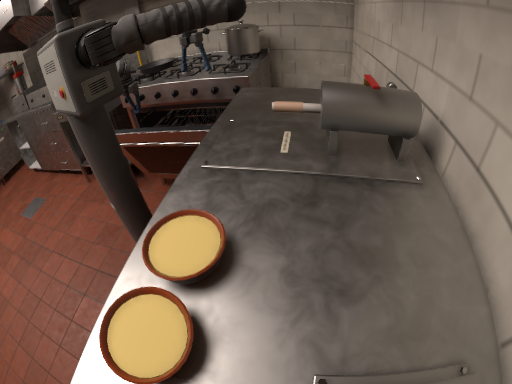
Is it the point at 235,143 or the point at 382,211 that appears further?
the point at 235,143

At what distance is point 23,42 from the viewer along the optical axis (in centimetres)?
163.1

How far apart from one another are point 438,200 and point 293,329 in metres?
0.392

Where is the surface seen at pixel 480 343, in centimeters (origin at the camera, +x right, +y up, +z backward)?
(32.4, -21.8, -19.6)

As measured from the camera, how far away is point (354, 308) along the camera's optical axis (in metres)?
0.286

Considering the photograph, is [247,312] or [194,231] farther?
[194,231]

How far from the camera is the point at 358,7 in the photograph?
3.934ft

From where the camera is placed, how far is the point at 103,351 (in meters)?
0.220

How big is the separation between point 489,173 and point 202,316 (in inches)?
20.38

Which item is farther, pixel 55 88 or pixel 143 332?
pixel 55 88

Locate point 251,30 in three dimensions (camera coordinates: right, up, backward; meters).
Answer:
(-0.030, 1.065, -1.374)

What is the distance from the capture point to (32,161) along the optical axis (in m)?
2.433

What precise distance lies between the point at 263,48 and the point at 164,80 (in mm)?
822

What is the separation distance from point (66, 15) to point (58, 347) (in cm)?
167.2

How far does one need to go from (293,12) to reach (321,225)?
5.725ft

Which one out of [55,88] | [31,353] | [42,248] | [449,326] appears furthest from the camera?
[42,248]

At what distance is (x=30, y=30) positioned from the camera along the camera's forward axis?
1.499 metres

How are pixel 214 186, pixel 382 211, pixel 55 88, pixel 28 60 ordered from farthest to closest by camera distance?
pixel 28 60 > pixel 55 88 > pixel 214 186 > pixel 382 211

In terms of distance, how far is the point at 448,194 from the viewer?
0.421 metres

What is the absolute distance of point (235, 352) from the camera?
257 mm

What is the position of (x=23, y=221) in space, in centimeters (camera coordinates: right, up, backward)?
(-246.4, -31.3, -175.1)

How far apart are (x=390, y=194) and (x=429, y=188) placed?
0.110m

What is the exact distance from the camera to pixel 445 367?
18.8 centimetres
